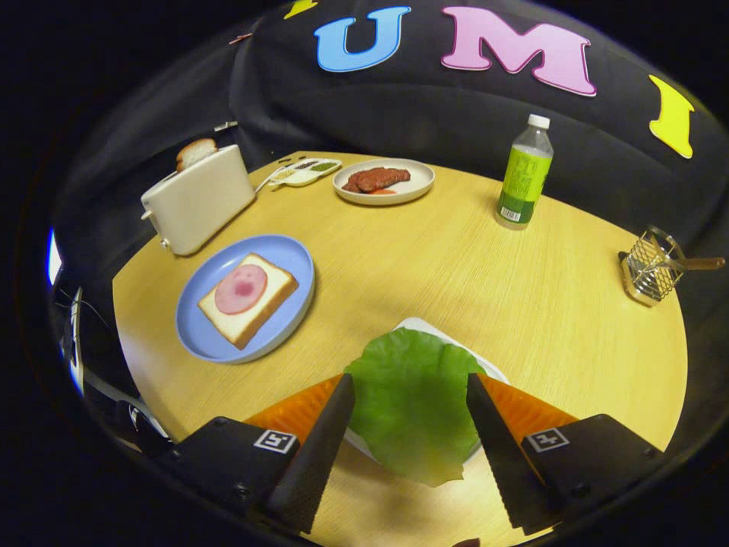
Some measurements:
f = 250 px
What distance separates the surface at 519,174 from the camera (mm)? 280 mm
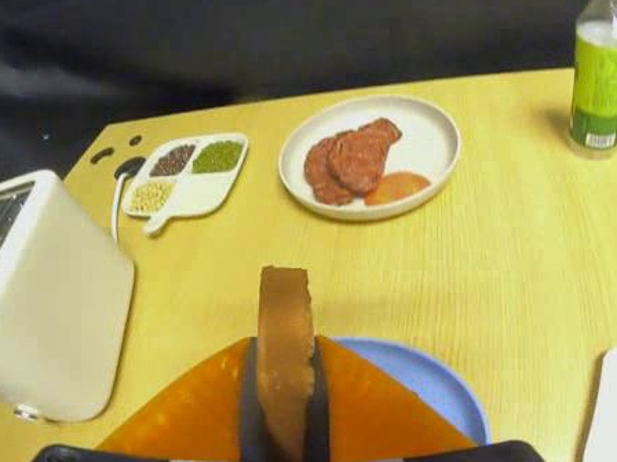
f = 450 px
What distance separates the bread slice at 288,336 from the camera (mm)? 123 mm
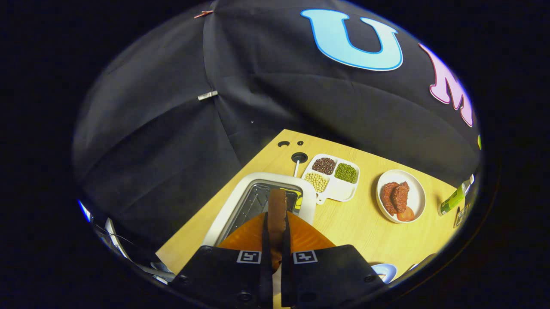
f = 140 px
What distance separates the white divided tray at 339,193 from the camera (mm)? 327 mm
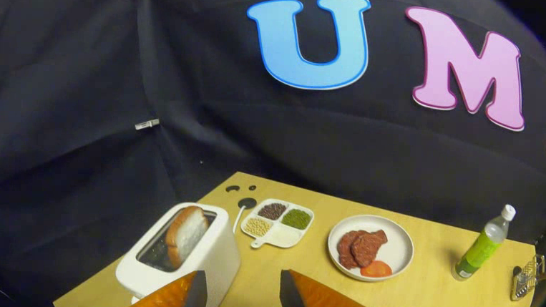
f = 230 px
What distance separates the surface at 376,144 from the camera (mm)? 566 mm
